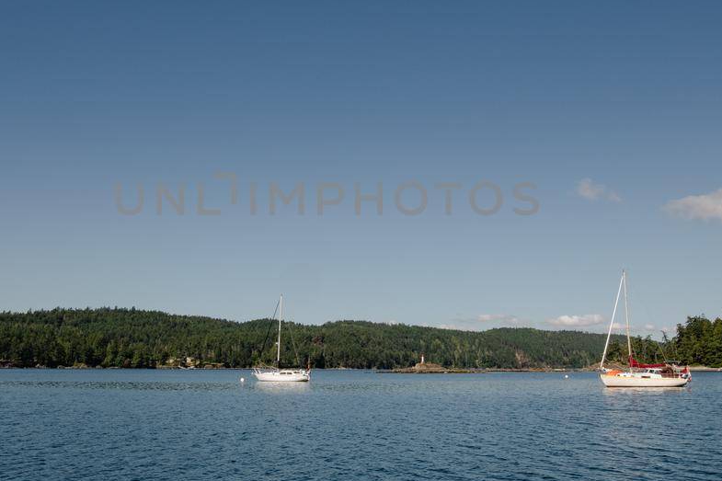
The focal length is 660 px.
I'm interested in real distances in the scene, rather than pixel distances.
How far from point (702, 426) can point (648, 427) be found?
5782 mm

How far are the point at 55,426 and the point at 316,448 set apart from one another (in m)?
30.6

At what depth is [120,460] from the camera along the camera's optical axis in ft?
155

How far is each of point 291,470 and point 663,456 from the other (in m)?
28.7

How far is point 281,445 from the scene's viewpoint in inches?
2247

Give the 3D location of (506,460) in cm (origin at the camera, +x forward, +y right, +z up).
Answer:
(5027, 1048, -1621)

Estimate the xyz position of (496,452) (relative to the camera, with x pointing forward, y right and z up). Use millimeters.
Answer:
(53917, 10464, -16837)

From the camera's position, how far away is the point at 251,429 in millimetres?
69066

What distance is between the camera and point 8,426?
67022 mm

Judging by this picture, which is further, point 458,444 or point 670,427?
point 670,427

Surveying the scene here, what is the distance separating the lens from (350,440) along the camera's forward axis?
6157cm

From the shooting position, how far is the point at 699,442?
6018cm

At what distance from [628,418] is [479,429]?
22.4m

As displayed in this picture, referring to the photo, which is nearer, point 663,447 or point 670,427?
point 663,447

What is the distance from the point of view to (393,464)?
1888 inches

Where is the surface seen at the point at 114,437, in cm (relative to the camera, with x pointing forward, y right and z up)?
(6009, -2278, -1810)

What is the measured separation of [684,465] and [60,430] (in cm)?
5436

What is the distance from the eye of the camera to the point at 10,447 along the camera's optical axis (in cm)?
5206

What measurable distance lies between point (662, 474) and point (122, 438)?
43760 mm

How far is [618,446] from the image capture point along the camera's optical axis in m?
58.2

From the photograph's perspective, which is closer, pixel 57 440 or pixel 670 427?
pixel 57 440
